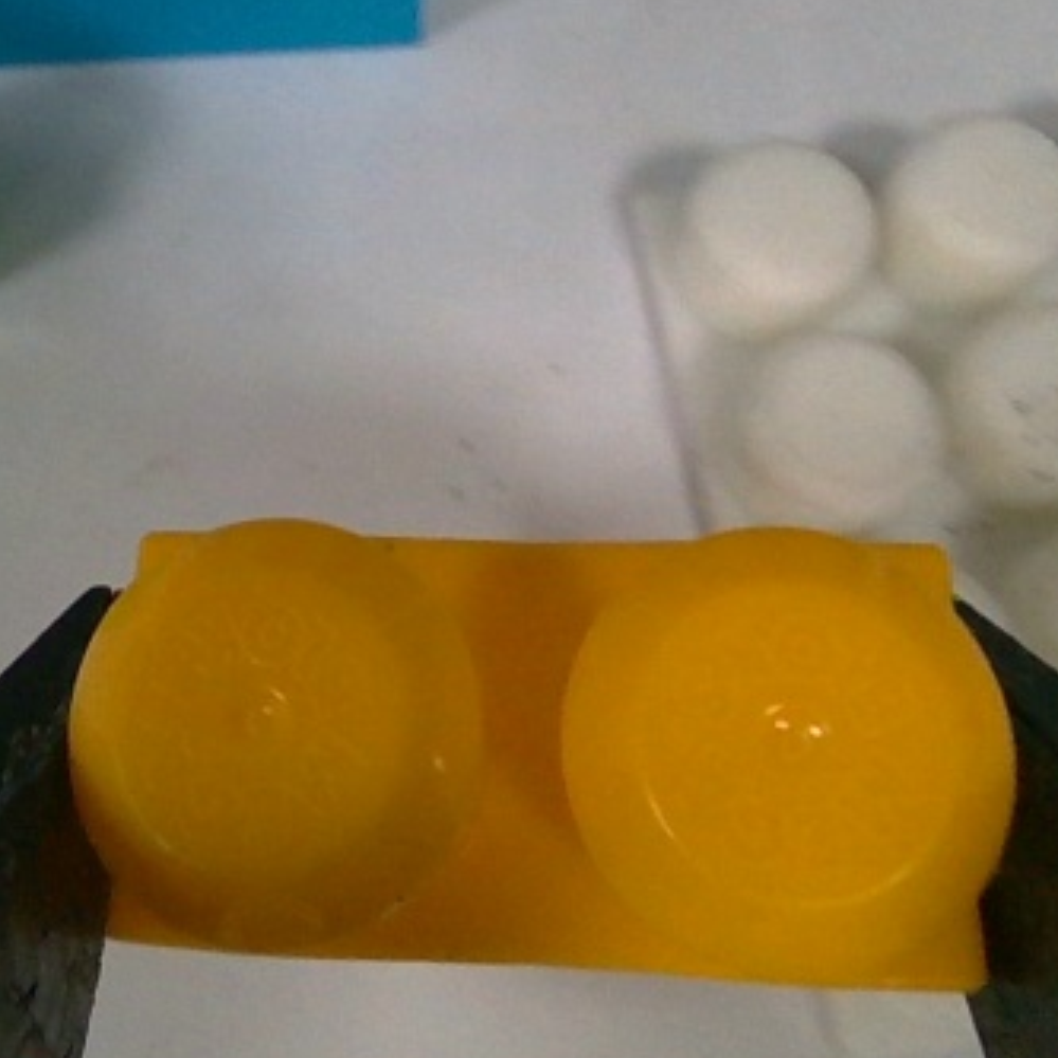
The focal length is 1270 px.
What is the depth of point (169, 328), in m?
0.20
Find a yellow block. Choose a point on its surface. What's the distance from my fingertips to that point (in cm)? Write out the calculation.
Where the fingertips would meet: pixel (518, 636), depth ≈ 10.2 cm
Yellow block: pixel (722, 754), depth ≈ 7.3 cm
Ahead = object depth − fingertip depth = 7.3 − 10.2 = -2.9 cm
Right of the fingertips ≈ 0.9 cm
Down from the fingertips ≈ 0.2 cm
Straight-line distance = √(ahead² + right² + down²) = √((-2.9)² + 0.9² + 0.2²) = 3.0 cm
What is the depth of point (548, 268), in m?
0.21
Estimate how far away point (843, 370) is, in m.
0.17
